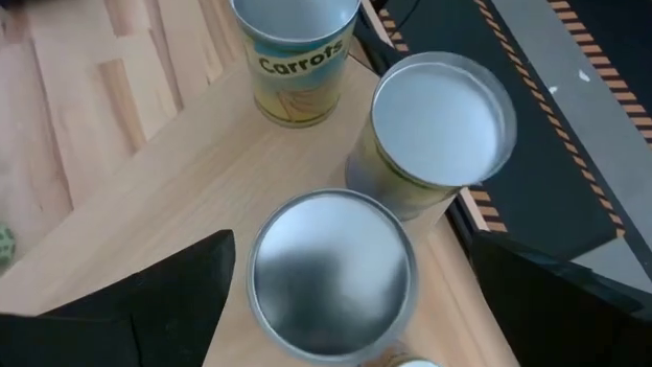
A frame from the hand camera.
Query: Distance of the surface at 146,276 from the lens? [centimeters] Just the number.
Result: 7.2
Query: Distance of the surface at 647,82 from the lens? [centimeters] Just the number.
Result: 149.1
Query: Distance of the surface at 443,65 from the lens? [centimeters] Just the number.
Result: 16.4
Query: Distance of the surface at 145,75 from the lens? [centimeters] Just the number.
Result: 41.7
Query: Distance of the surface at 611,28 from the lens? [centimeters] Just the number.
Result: 155.2
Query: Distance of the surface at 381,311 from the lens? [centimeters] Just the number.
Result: 13.3
